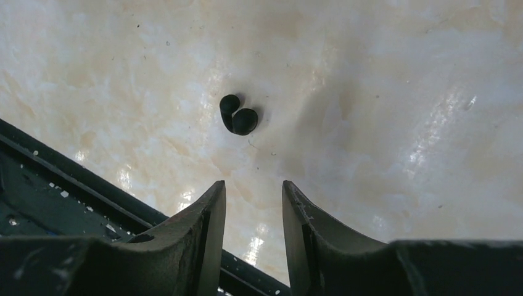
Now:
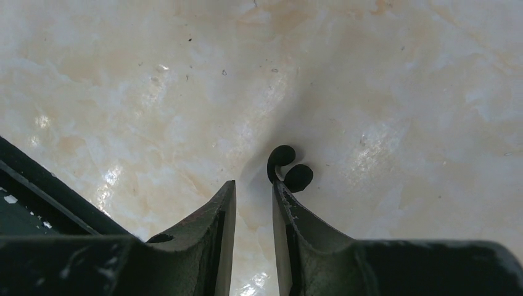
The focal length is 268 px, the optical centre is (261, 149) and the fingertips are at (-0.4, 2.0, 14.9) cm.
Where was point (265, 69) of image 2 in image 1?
[195, 29]
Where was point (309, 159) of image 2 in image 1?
[251, 101]
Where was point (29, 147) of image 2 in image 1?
[66, 150]
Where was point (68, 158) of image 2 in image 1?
[89, 150]
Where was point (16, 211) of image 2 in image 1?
[70, 202]
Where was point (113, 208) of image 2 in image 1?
[126, 183]
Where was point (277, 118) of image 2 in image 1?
[216, 67]
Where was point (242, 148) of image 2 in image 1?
[198, 103]
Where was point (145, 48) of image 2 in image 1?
[112, 44]
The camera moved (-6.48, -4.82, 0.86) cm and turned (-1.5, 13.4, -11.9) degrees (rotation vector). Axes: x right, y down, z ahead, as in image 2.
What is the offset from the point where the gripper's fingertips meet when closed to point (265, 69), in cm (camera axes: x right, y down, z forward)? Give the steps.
Match in image 1: (195, 29)
Lens distortion: small
Without the rotation = (195, 29) rotated by (1.5, -13.4, 11.9) degrees = (153, -9)
Parallax in x = 153 - 265 = -112 px
Pixels from centre = 153 - 261 = -108 px
Depth = (focal length * move right - pixels from centre * move ahead) / parallax = (268 * (-6.48) - (-108) * 0.86) / (-112) = (-1736.64 - (-92.88)) / (-112) = -1643.76 / (-112) = 14.7 cm
Right of the camera = (x - centre x) * depth / focal length = (265 - 261) * 14.7 / 268 = 0.2 cm
Down from the camera = (y - centre y) * depth / focal length = (69 - 149) * 14.7 / 268 = -4.4 cm
Offset = (right, down, depth) - fingertips = (0.2, -4.4, 14.7) - (-0.4, 2.0, 14.9) = (0.6, -6.4, -0.2) cm
Would closing now pinch that exact spot? no
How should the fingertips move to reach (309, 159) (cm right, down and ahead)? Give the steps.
Match in image 1: (251, 101)
Lens distortion: small
Without the rotation = (251, 101) rotated by (1.5, -13.4, 11.9) degrees = (198, 84)
Parallax in x = 198 - 309 = -111 px
Pixels from centre = 198 - 261 = -63 px
Depth = (focal length * move right - pixels from centre * move ahead) / parallax = (268 * (-6.48) - (-63) * 0.86) / (-111) = (-1736.64 - (-54.18)) / (-111) = -1682.46 / (-111) = 15.2 cm
Right of the camera = (x - centre x) * depth / focal length = (309 - 261) * 15.2 / 268 = 2.7 cm
Down from the camera = (y - centre y) * depth / focal length = (159 - 149) * 15.2 / 268 = 0.6 cm
Offset = (right, down, depth) - fingertips = (2.7, 0.6, 15.2) - (-0.4, 2.0, 14.9) = (3.1, -1.4, 0.3) cm
Would closing now pinch that exact spot? maybe
